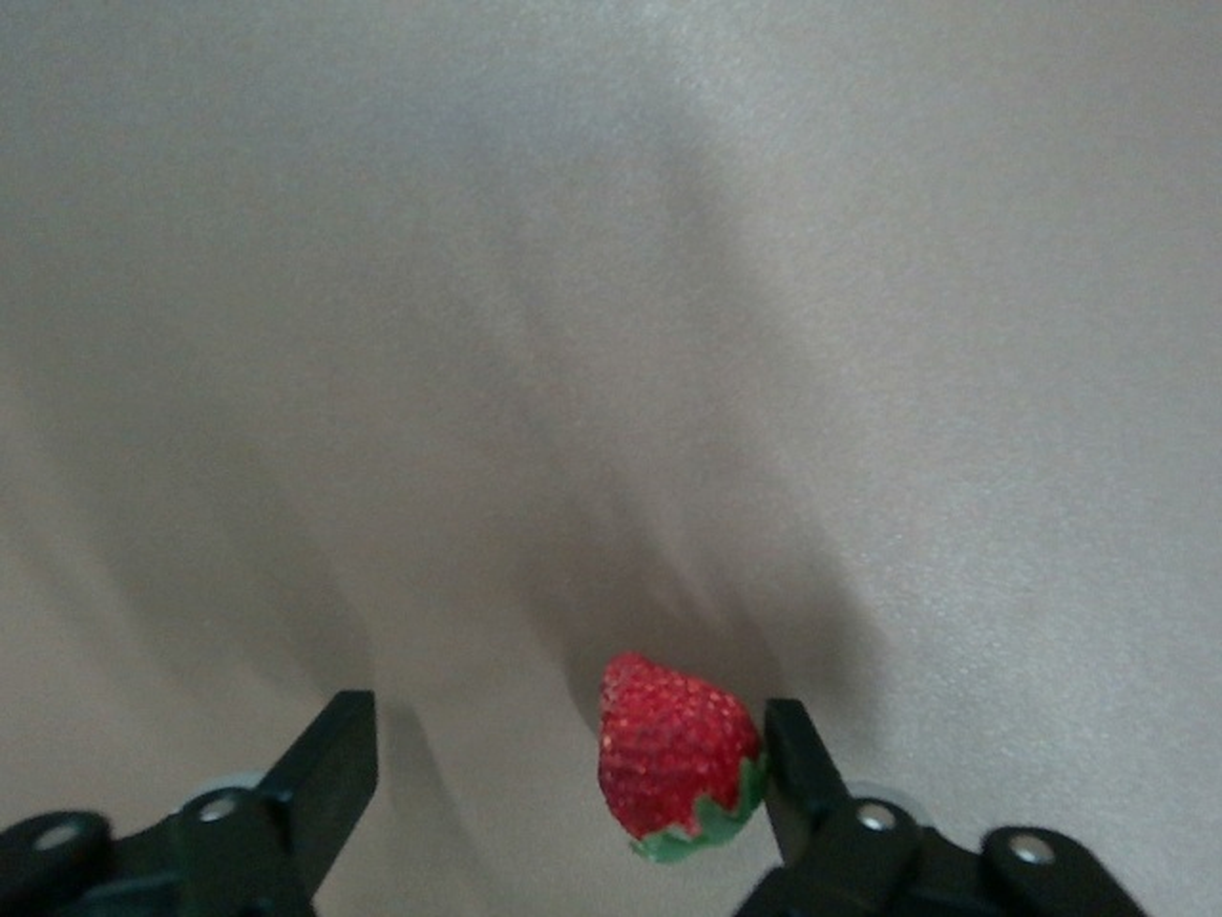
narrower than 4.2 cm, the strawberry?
Yes.
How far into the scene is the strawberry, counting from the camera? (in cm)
Around 12.6 cm.
